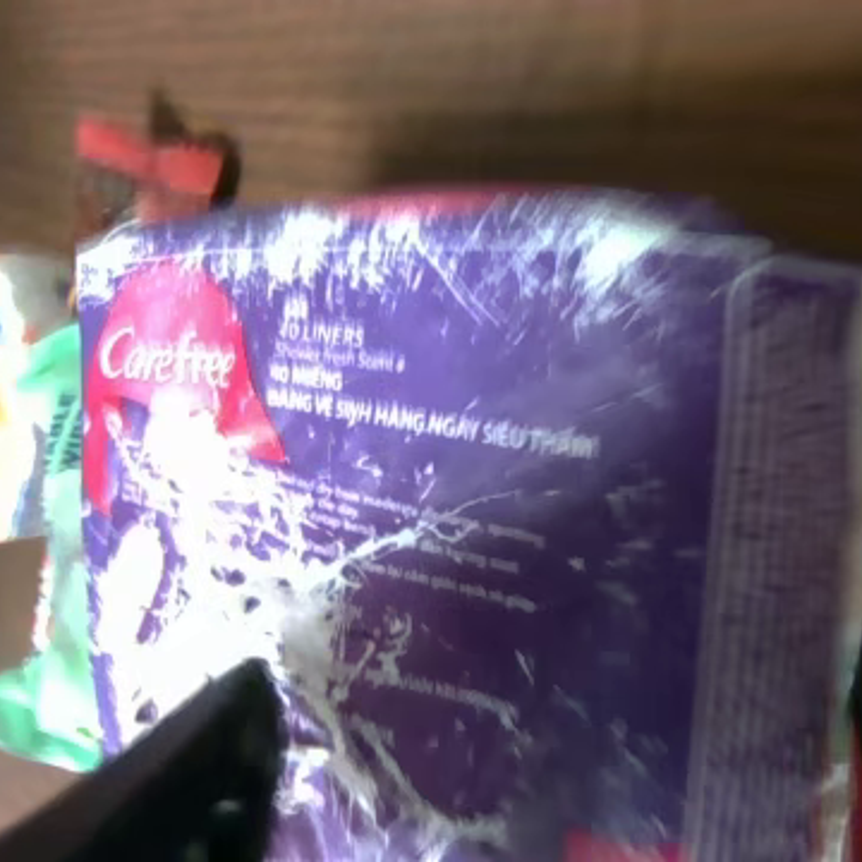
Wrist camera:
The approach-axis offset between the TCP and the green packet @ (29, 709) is 2.3 in.
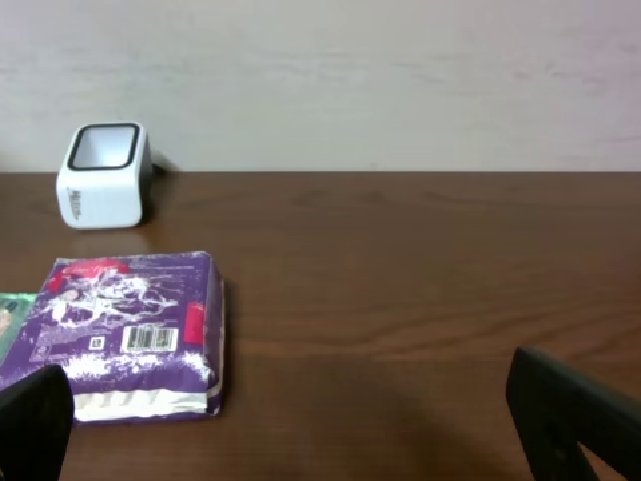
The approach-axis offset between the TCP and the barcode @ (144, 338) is 5.3 in.
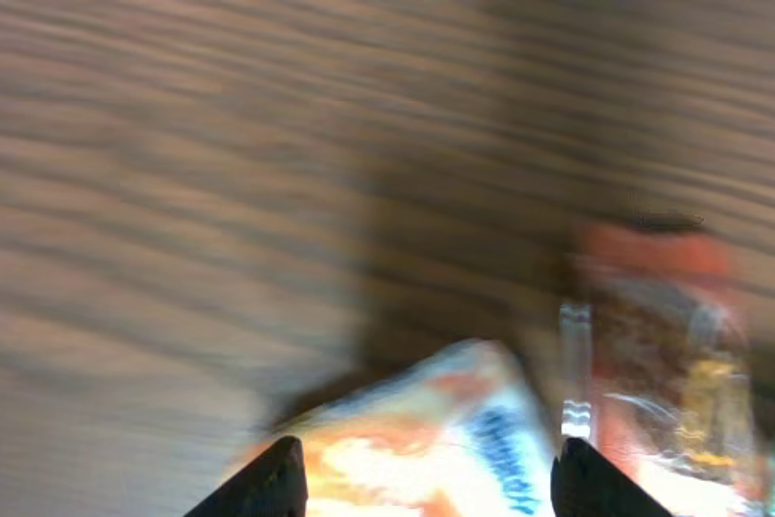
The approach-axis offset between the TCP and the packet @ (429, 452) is 1.2 in.
